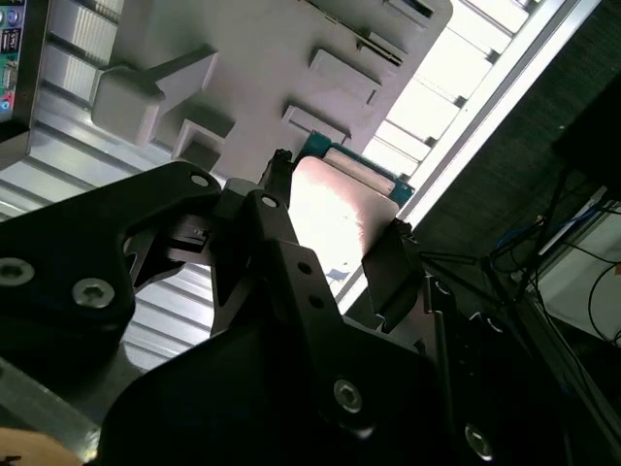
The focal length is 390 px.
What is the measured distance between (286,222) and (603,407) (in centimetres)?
122.2

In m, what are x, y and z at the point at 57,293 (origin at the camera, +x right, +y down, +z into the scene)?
(-0.040, 0.010, 0.060)

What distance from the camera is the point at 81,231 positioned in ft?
0.239

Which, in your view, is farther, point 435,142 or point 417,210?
point 417,210

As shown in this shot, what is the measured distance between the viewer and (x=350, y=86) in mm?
297

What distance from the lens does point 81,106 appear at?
33.5 cm

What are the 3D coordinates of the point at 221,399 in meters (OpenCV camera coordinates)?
(-0.014, 0.026, 0.060)

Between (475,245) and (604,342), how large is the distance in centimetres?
68.4

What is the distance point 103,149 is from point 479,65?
335 mm

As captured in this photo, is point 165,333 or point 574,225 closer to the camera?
point 165,333

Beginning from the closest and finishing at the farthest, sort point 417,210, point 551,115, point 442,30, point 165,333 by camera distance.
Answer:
point 442,30 → point 417,210 → point 165,333 → point 551,115

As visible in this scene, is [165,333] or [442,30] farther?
[165,333]

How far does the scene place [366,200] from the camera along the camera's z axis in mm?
141

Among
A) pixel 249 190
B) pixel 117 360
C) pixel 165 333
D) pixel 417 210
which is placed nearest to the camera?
pixel 117 360

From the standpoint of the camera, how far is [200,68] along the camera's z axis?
0.277 meters

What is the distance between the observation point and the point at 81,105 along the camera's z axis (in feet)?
1.096

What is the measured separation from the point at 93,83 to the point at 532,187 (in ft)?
4.268

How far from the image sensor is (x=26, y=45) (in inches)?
11.49

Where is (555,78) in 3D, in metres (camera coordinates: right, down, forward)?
(0.696, -0.432, 1.075)

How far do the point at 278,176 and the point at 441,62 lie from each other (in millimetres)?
239

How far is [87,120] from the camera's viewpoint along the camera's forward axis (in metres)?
0.341

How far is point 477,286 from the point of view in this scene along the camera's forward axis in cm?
136.0

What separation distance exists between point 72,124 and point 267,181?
30.5cm
